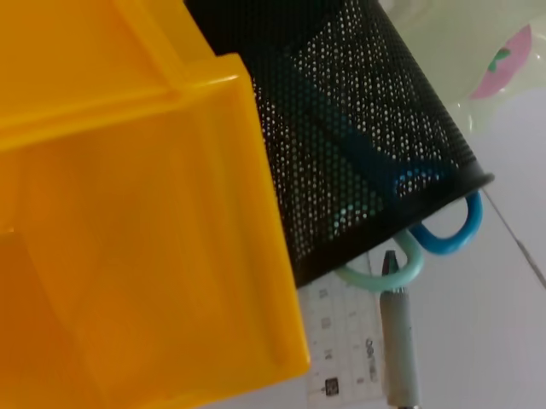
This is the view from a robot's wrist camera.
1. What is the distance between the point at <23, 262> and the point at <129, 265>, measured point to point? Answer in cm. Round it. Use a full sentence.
Measured in 3D, the distance from the point at <23, 262> to the point at <129, 265> is 13 cm.
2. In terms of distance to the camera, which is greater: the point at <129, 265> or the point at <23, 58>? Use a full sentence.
Measured from the camera, the farther of the point at <129, 265> and the point at <23, 58> is the point at <129, 265>.
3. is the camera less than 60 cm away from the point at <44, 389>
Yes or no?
yes
